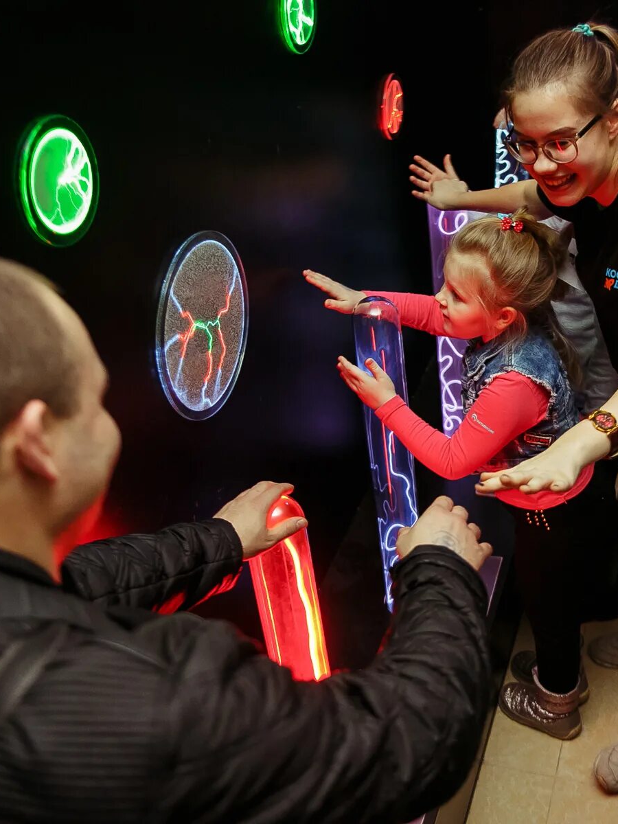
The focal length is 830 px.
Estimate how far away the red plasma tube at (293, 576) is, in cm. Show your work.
Edges: (281, 496), (314, 680)
Physical span ≈ 39.4 cm
Span in the image = √((314 − 281)² + (680 − 496)²) = 187 px
Depth = focal length × physical span / span in the image = 830 × 39.4 / 187 = 174.9 cm
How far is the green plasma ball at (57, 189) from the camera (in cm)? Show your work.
Edges: (58, 115), (58, 247)
Physical span ≈ 19.3 cm
Span in the image = 247 − 115 = 132 px
Depth = focal length × physical span / span in the image = 830 × 19.3 / 132 = 121.4 cm
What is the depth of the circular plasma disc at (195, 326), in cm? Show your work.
Edges: (208, 230), (195, 421)
Physical span ≈ 38.9 cm
Span in the image = √((208 − 195)² + (421 − 230)²) = 191 px
Depth = focal length × physical span / span in the image = 830 × 38.9 / 191 = 169.0 cm
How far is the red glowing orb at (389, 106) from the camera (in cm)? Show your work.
Edges: (395, 76), (387, 139)
Physical span ≈ 20.9 cm
Span in the image = √((395 − 387)² + (139 − 76)²) = 64 px
Depth = focal length × physical span / span in the image = 830 × 20.9 / 64 = 271.0 cm
